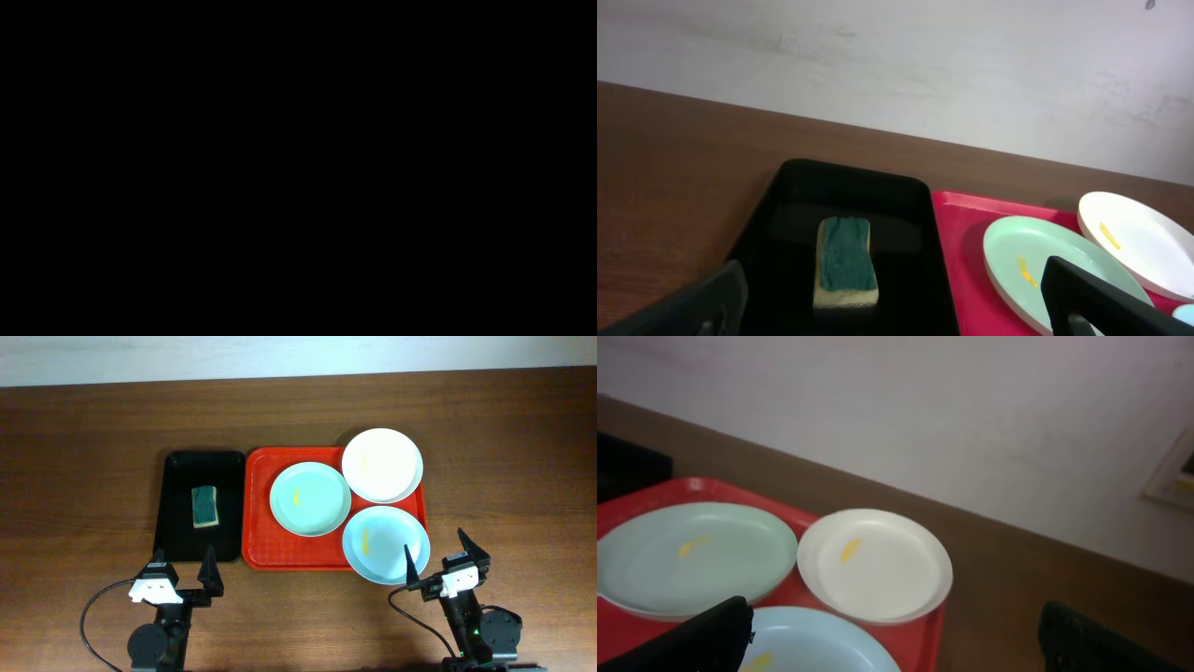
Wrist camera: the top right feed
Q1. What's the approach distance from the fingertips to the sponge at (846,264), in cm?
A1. 14 cm

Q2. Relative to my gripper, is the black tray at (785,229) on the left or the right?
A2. Left

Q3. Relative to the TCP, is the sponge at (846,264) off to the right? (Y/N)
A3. N

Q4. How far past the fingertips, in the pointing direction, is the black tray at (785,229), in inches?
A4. 8 in

